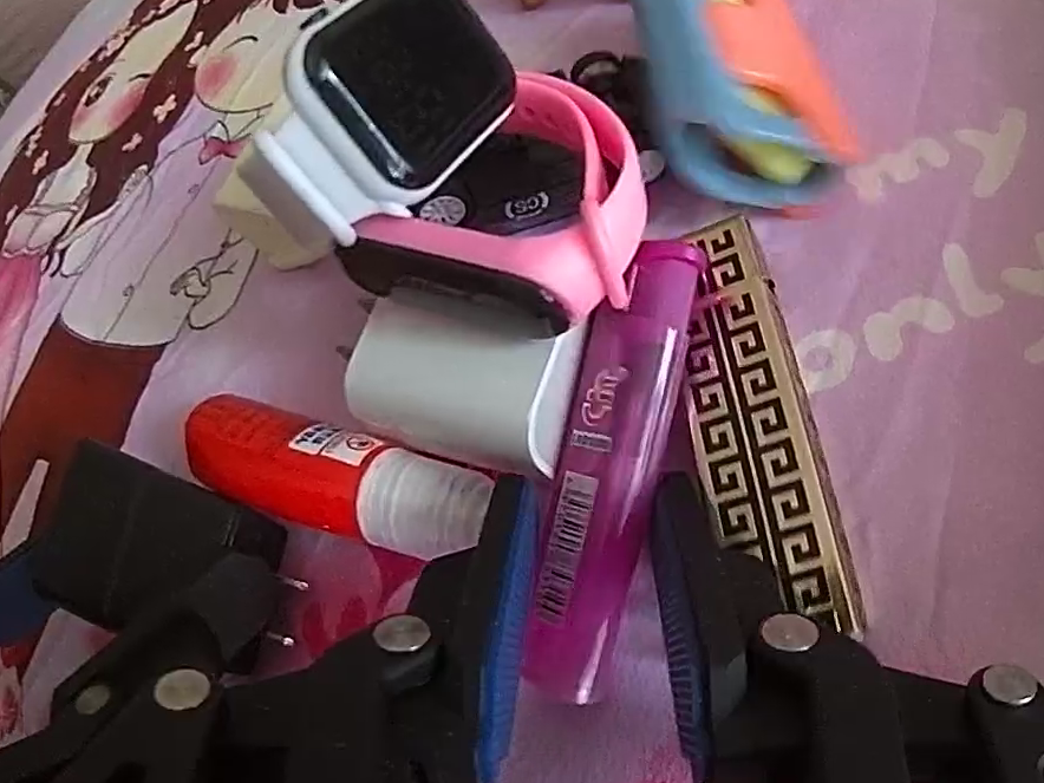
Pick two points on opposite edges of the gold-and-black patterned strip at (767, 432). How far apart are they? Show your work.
Physical size ≈ 2.1 cm
Endpoints: (693, 455), (813, 419)
Size in pixels = √((813 − 693)² + (455 − 419)²) = 125 px
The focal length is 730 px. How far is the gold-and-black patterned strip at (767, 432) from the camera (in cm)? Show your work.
Depth = focal length × physical size / size in pixels = 730 × 2.1 / 125 = 12.3 cm
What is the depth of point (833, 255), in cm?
14.0
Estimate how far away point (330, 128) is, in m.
0.10
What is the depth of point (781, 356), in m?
0.12
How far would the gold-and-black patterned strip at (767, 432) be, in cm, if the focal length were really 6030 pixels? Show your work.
Depth = focal length × physical size / size in pixels = 6030 × 2.1 / 125 = 101.3 cm
